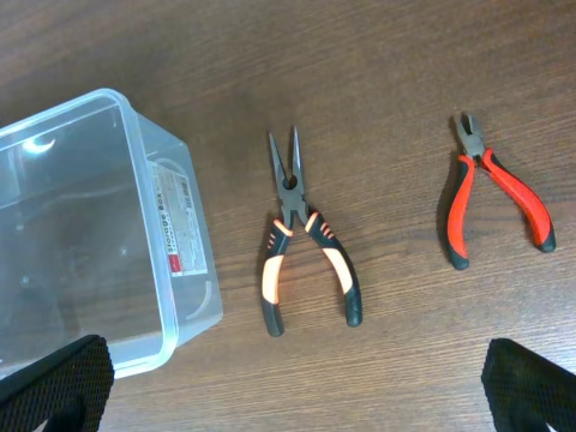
### Work out how far the surface at (184, 312) is from the surface at (117, 376). [centimeters]
5.5 centimetres.

### Find the real distance, not the image one, between the surface at (225, 372) and the surface at (283, 132). [centimeters]
20.8 centimetres.

### closer to camera: the surface at (30, 175) or the surface at (184, 312)?
The surface at (184, 312).

### Note to self: check how much farther the surface at (153, 69) is from the camera than the surface at (523, 112). [centimeters]
9.1 centimetres.

